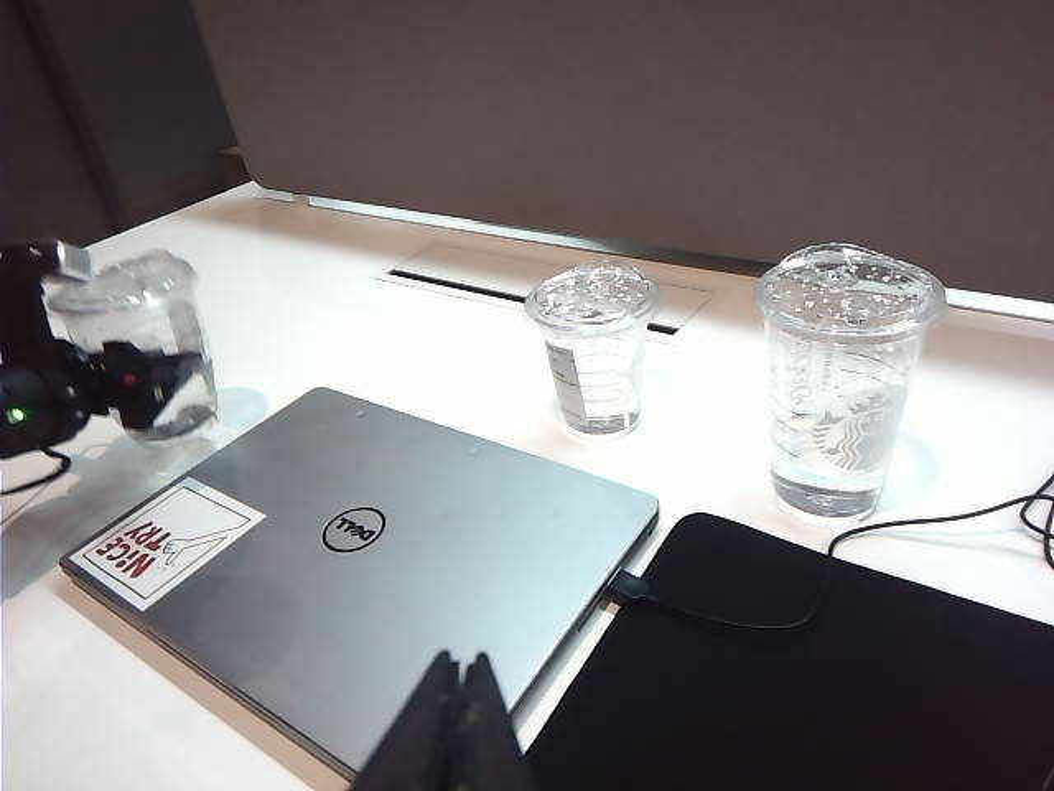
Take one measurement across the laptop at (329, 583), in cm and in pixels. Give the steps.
True size: about 23.8 cm
Edge pixels: (226, 721), (447, 427)
Size in pixels = sqrt((447 - 226)^2 + (721 - 427)^2) = 368 px
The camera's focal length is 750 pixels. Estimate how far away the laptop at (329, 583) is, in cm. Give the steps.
Distance from the camera = focal length * true size / size in pixels = 750 * 23.8 / 368 = 48.5 cm
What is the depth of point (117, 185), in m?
2.58
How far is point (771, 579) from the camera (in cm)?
42.5
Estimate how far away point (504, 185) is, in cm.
87.0
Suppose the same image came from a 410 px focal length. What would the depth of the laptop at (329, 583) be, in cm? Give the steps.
Distance from the camera = focal length * true size / size in pixels = 410 * 23.8 / 368 = 26.5 cm
